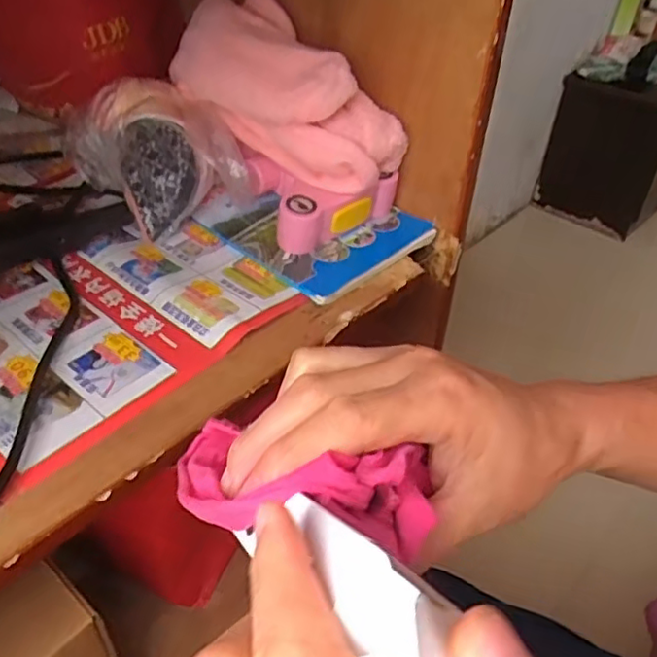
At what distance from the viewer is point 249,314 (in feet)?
1.42

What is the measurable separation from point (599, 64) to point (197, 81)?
194.1 centimetres

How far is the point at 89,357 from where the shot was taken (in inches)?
15.81

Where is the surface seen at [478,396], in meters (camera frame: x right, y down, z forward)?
(0.061, 0.028, 0.259)

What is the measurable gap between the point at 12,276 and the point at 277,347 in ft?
0.67

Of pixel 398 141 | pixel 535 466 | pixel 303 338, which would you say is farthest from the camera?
pixel 398 141

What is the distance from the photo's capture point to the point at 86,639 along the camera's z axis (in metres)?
0.40

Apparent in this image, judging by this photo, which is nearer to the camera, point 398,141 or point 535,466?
point 535,466

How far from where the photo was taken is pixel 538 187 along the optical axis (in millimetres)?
2333

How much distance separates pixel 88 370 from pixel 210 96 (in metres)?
0.23

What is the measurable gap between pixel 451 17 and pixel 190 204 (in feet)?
0.76

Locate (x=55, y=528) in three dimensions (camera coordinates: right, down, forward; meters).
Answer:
(-0.136, 0.100, 0.316)

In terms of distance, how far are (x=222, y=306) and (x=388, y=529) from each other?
0.777 ft

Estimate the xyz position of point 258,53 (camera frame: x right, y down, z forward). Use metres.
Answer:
(-0.051, -0.198, 0.458)

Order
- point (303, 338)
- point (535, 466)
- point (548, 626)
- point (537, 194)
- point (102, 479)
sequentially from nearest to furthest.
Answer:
point (535, 466) < point (102, 479) < point (303, 338) < point (548, 626) < point (537, 194)

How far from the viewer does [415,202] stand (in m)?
0.53

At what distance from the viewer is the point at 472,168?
0.49 metres

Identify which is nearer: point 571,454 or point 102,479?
point 571,454

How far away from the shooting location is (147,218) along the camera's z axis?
486 millimetres

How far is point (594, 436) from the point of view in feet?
0.97

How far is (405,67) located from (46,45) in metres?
0.30

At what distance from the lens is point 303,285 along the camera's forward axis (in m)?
0.47

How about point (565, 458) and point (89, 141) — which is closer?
point (565, 458)
